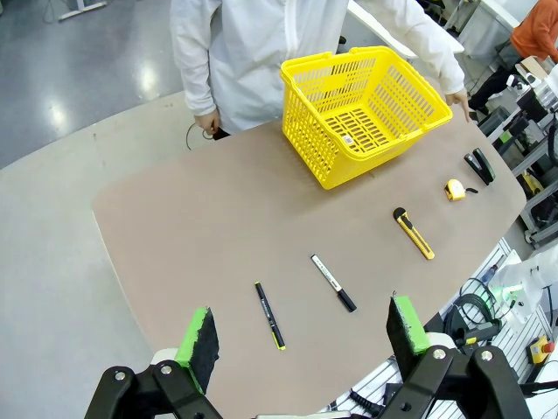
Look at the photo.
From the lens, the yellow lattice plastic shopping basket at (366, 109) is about 836 millimetres away.
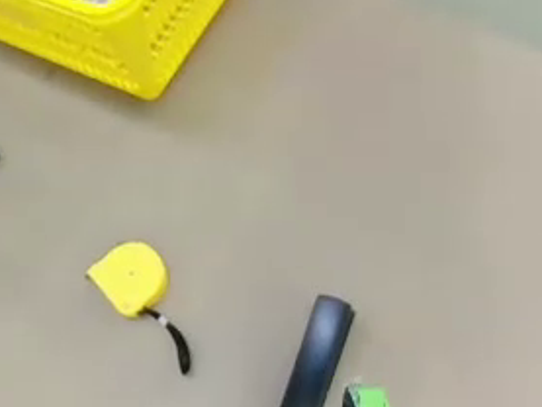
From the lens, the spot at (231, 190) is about 654 millimetres away.
